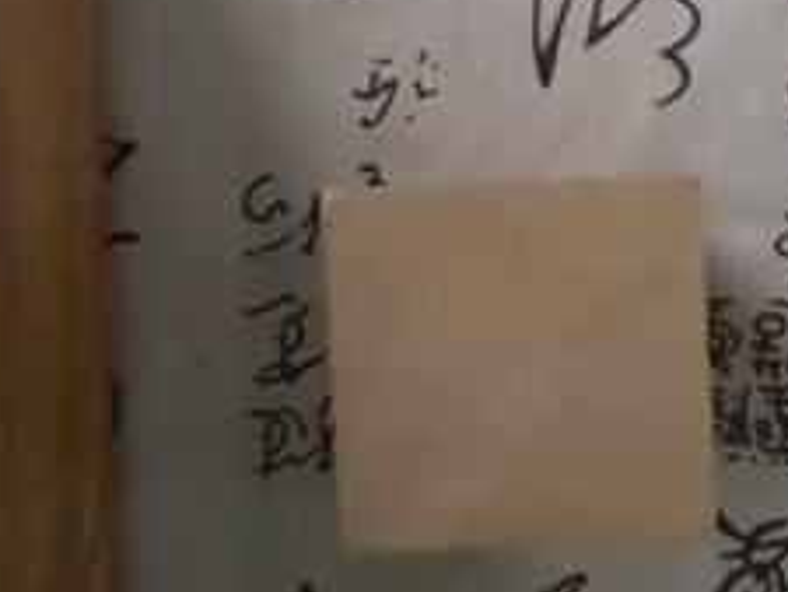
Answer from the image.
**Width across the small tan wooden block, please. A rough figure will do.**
6 cm.

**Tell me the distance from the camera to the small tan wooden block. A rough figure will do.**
26 cm.

